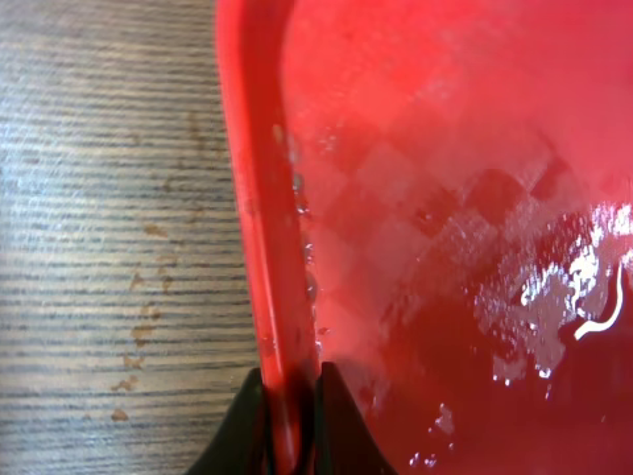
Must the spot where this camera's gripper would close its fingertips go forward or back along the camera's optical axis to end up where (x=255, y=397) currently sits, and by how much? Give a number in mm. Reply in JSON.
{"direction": "back", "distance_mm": 19}

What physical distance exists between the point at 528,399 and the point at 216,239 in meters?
0.088

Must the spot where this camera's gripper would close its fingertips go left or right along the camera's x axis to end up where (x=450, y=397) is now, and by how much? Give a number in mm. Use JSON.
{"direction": "right", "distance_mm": 39}

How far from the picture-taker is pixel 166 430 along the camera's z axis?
98mm

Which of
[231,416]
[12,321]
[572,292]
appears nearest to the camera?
[231,416]

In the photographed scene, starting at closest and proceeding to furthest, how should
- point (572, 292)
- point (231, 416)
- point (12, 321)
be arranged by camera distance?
point (231, 416) → point (12, 321) → point (572, 292)

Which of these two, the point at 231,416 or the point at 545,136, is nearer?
the point at 231,416

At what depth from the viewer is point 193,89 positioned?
0.317 ft

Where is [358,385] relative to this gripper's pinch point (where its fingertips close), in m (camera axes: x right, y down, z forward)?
(0.016, 0.002, 0.009)

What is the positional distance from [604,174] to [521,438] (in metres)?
0.071

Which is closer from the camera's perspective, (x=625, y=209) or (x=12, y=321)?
(x=12, y=321)

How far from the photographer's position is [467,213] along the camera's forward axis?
10.7 centimetres

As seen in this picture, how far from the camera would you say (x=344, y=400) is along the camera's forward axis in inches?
2.98

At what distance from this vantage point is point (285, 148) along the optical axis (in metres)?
0.099

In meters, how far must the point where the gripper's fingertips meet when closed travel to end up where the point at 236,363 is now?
0.015

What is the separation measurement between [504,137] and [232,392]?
0.091 meters

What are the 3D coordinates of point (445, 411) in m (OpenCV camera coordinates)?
(0.032, 0.043, 0.108)

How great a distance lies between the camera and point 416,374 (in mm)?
106

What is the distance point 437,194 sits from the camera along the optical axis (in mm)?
105

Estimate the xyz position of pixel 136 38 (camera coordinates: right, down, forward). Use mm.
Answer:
(-41, -45, 94)

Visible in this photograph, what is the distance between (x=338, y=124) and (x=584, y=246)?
0.071 m

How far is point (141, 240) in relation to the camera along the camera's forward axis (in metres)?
0.096

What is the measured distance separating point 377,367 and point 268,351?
2.9 centimetres

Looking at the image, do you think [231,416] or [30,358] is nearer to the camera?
[231,416]

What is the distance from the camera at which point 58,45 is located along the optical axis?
0.091m

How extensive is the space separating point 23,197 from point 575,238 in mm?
133

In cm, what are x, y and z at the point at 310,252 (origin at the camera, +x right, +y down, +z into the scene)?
(-0.2, 0.4, 10.1)
